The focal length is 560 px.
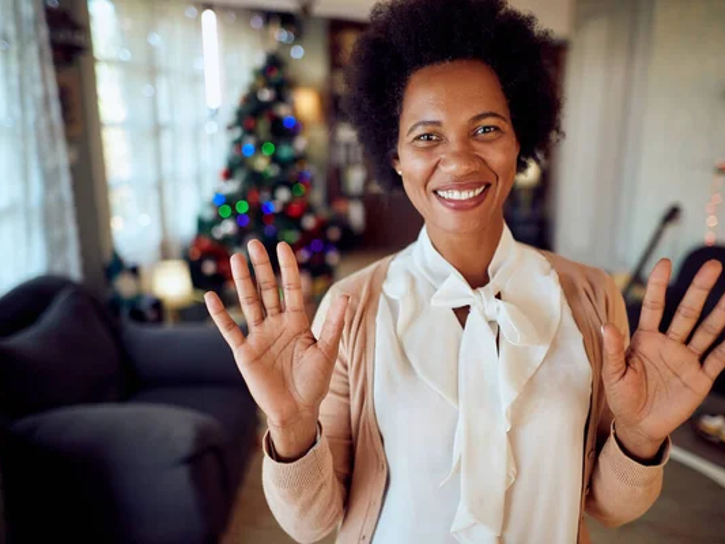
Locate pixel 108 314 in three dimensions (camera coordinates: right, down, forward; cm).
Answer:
(-100, 17, 223)

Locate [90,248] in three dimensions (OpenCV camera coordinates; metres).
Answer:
(-1.48, -0.13, 3.07)

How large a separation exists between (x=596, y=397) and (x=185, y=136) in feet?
12.2

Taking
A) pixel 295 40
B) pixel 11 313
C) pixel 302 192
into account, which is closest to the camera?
pixel 11 313

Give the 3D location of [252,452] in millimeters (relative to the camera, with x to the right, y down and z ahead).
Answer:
(-417, 683, 2137)

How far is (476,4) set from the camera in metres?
0.89

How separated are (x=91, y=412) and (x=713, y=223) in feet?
15.1

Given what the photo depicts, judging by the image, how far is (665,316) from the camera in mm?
2453

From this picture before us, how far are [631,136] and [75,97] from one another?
4460 mm

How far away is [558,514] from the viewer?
0.79m

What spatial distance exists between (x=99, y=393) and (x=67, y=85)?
5.48ft

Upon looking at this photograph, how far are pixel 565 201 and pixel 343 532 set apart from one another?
528 cm

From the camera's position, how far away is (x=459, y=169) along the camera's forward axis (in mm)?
800

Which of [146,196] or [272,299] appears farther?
[146,196]

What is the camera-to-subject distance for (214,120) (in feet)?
14.1

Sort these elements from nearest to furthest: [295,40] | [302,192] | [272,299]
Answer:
[272,299], [302,192], [295,40]

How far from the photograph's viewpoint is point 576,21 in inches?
204

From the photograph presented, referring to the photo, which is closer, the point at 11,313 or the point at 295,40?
the point at 11,313

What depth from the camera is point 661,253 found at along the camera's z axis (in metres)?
4.86

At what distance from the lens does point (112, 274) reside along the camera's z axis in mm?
3142

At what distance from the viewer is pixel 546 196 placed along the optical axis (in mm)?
6005

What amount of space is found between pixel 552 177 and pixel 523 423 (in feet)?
18.2

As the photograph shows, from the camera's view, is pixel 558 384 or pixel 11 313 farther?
pixel 11 313
